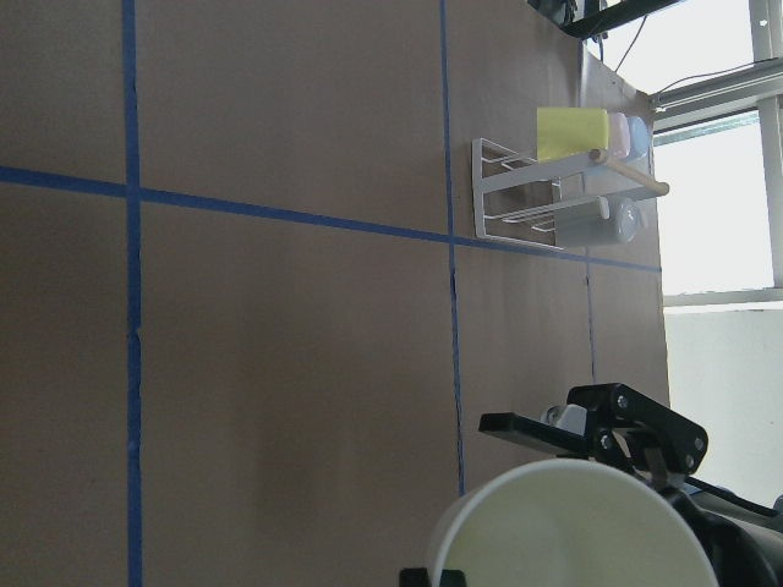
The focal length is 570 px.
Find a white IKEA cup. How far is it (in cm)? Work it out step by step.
Pixel: (560, 522)
Endpoints: (438, 522), (684, 522)
Span in the image = 684 − 438 = 246 px
True span ≈ 9.6 cm
Distance from the camera = focal length × true span ÷ span in the image = 570 × 9.6 ÷ 246 = 22.2 cm
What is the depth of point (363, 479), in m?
0.574
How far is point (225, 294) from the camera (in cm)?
47.2
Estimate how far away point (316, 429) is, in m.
0.533
